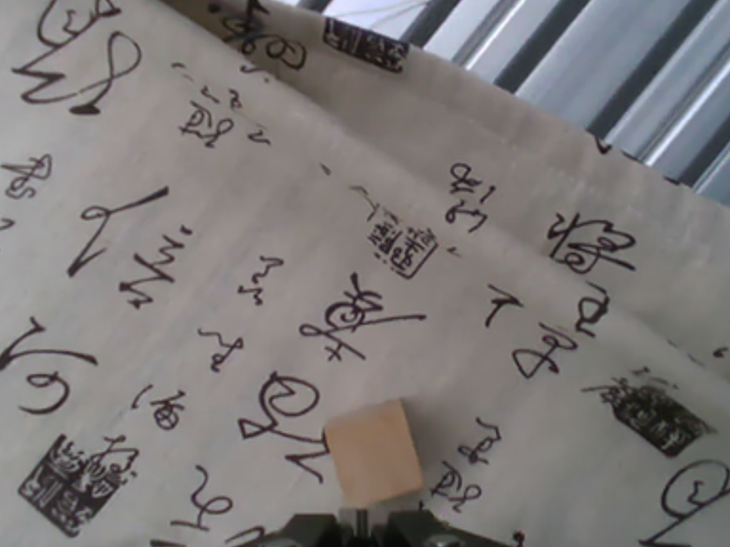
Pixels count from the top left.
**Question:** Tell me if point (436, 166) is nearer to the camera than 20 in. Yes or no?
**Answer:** Yes

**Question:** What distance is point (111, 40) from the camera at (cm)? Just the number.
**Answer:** 34.3

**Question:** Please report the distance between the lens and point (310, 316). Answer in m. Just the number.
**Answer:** 0.339

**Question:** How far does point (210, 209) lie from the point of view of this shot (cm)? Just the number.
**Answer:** 34.0

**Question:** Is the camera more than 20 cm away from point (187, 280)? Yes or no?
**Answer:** Yes

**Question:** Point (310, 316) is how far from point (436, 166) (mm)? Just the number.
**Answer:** 77

